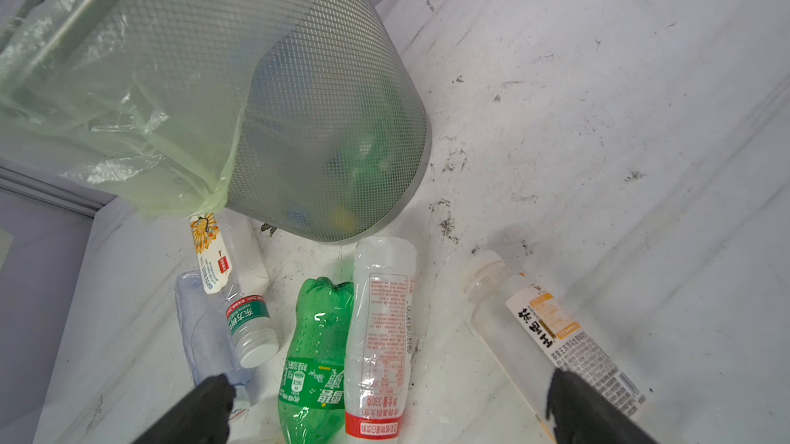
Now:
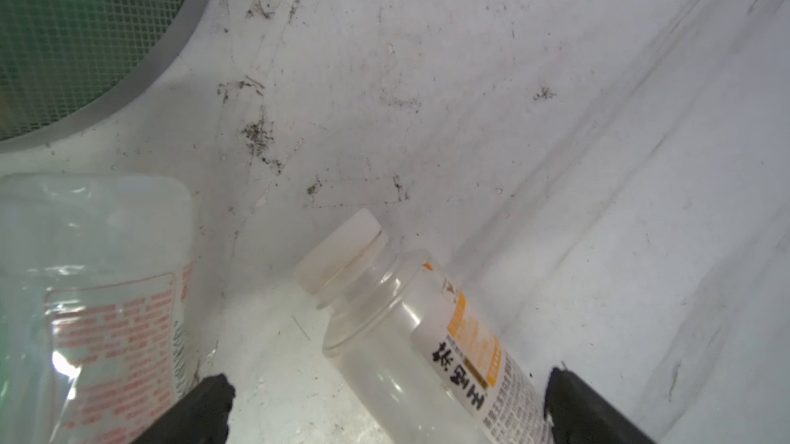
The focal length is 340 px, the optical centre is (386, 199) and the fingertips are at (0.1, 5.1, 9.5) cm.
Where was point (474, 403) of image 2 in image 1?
[545, 343]
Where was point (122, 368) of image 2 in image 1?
[388, 310]
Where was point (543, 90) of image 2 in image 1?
[632, 174]
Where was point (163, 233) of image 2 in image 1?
[404, 260]
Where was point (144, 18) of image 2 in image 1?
[401, 181]
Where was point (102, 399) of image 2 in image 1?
[382, 319]
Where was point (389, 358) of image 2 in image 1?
[499, 319]
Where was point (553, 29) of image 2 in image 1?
[637, 133]
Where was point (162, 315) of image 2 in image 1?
[402, 293]
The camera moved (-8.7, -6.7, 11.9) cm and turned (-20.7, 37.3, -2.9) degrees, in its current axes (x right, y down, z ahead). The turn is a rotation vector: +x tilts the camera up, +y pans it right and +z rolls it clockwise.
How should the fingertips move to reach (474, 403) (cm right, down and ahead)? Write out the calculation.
Match in image 1: (545, 343)
Lens distortion: small
With the camera's turn undone = (545, 343) rotated by (20.7, -37.3, 2.9) degrees = (304, 205)
Shift in y = 205 - 403 = -198 px
Pixels from centre = 205 - 199 = 6 px
Depth = (focal length * move down - pixels from centre * move ahead) / shift = (340 * (-6.7) - 6 * 11.9) / (-198) = (-2278 - 71.4) / (-198) = -2349.4 / (-198) = 11.9 cm
Right of the camera: about 3.1 cm
Down from the camera: about 6.7 cm
From the fingertips = (right, down, depth) - fingertips = (3.1, 6.7, 11.9) - (0.1, 5.1, 9.5) = (3.0, 1.6, 2.4) cm
Between the fingers? no
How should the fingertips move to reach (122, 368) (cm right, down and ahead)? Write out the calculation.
Match in image 1: (388, 310)
Lens distortion: small
With the camera's turn undone = (388, 310) rotated by (20.7, -37.3, 2.9) degrees = (131, 183)
Shift in y = 183 - 368 = -185 px
Pixels from centre = 183 - 199 = -16 px
Depth = (focal length * move down - pixels from centre * move ahead) / shift = (340 * (-6.7) - (-16) * 11.9) / (-185) = (-2278 - (-190.4)) / (-185) = -2087.6 / (-185) = 11.3 cm
Right of the camera: about -8.8 cm
Down from the camera: about 5.3 cm
From the fingertips = (right, down, depth) - fingertips = (-8.8, 5.3, 11.3) - (0.1, 5.1, 9.5) = (-8.9, 0.2, 1.8) cm
Between the fingers? no
